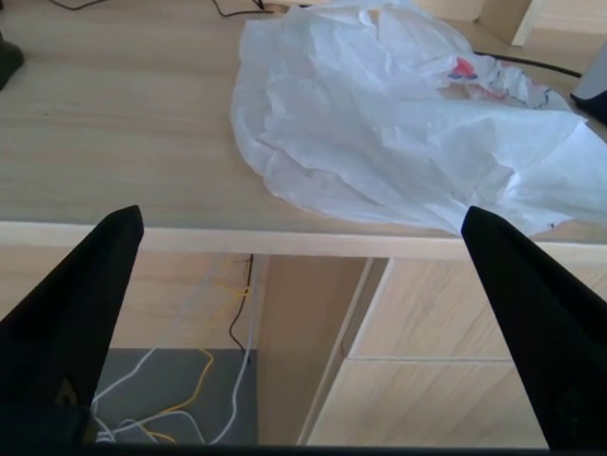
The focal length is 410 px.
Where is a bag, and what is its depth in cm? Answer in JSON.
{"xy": [415, 114], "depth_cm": 21.1}
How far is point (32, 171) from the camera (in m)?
0.294
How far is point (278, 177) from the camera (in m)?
0.292
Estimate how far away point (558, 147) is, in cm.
21.3
